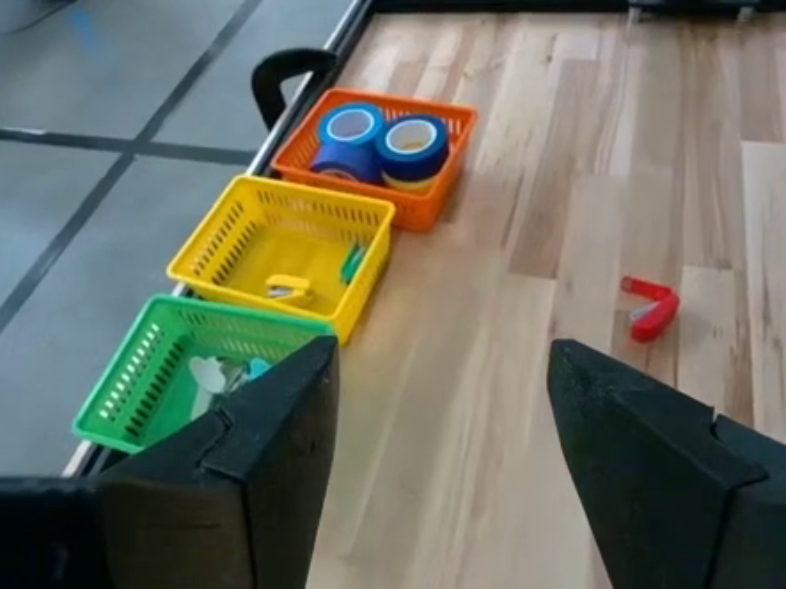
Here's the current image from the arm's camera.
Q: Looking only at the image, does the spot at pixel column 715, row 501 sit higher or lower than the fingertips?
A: lower
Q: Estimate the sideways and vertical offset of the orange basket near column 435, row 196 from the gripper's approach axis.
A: right by 2.2 cm; down by 4.4 cm
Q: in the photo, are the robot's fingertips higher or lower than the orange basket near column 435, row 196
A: lower
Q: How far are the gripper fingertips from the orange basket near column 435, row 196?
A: 36.7 cm
